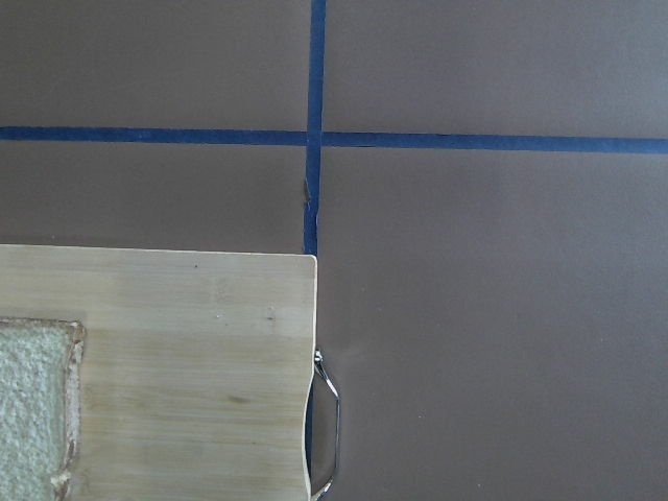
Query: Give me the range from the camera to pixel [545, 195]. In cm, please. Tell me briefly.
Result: It's 33.0 centimetres away.
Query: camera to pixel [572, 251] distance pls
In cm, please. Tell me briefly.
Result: 33.0 centimetres or so.
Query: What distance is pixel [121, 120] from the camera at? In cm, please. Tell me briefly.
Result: It's roughly 33.9 centimetres from the lens.
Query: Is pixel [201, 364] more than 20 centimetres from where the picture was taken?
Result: Yep.
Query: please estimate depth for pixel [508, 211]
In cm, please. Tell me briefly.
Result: It's roughly 33.1 centimetres from the lens.
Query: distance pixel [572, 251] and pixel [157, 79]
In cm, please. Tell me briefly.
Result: Best guess: 31.2 centimetres.
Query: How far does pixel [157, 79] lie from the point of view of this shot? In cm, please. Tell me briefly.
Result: Close to 33.8 centimetres.
